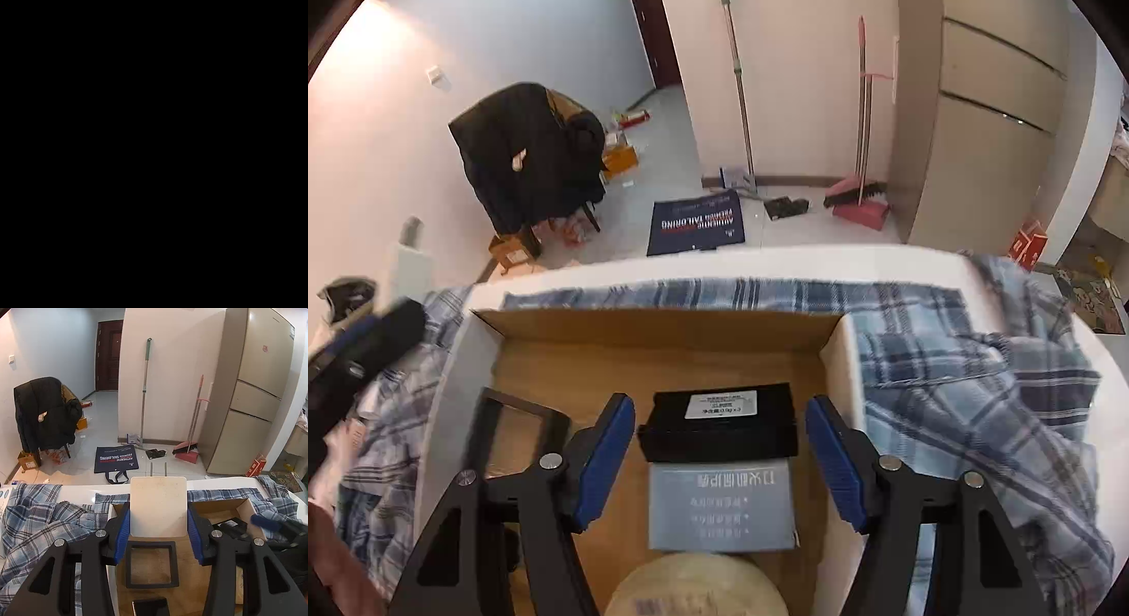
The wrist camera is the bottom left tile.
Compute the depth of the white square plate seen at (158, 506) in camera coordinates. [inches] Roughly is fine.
4 in
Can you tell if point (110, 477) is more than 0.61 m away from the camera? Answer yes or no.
yes
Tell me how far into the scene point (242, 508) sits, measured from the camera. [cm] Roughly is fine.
23 cm
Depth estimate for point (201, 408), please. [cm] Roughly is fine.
141 cm
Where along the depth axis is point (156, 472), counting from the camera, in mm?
1365 mm
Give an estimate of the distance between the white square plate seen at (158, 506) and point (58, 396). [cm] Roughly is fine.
124 cm
